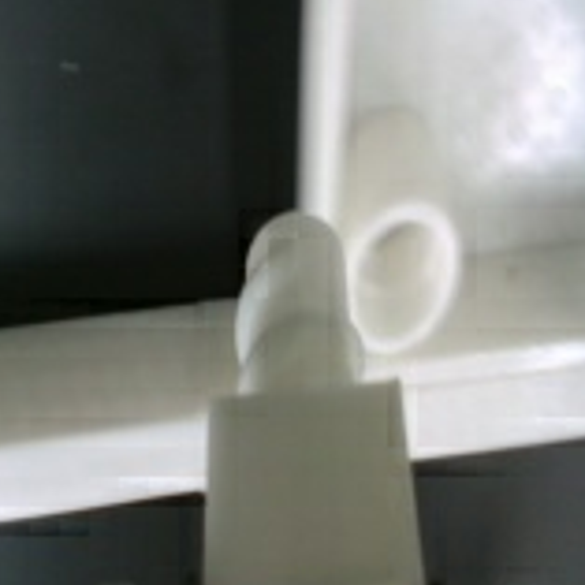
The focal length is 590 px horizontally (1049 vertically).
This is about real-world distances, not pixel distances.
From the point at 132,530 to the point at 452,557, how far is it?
0.480 ft

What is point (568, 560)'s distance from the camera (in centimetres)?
28.8

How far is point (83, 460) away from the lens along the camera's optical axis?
6.97 inches

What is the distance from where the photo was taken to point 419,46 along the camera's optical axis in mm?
167

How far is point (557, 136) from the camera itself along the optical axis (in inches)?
7.23

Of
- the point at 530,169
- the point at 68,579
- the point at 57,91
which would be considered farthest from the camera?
the point at 68,579

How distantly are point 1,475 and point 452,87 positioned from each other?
0.15m

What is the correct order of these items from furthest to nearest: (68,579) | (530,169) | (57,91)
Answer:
(68,579)
(530,169)
(57,91)

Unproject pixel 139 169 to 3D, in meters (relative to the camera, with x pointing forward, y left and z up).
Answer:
(0.177, 0.046, 0.021)

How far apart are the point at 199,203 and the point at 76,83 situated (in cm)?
4.1

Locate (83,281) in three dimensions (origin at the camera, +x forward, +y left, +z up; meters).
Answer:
(0.190, 0.068, 0.002)

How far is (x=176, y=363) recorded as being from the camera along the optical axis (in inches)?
7.38

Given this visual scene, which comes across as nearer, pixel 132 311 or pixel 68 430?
pixel 68 430

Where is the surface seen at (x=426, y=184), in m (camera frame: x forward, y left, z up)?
(0.160, -0.036, 0.016)

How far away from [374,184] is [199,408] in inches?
2.58

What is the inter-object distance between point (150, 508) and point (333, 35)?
0.15 m

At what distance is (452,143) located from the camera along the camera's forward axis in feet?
0.59

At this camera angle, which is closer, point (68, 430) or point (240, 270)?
point (68, 430)

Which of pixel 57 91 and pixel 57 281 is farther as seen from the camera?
pixel 57 281

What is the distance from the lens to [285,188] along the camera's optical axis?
185 mm

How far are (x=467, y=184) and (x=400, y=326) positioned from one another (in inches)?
1.43

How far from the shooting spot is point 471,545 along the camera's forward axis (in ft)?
0.90

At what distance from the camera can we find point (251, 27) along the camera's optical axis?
163 millimetres
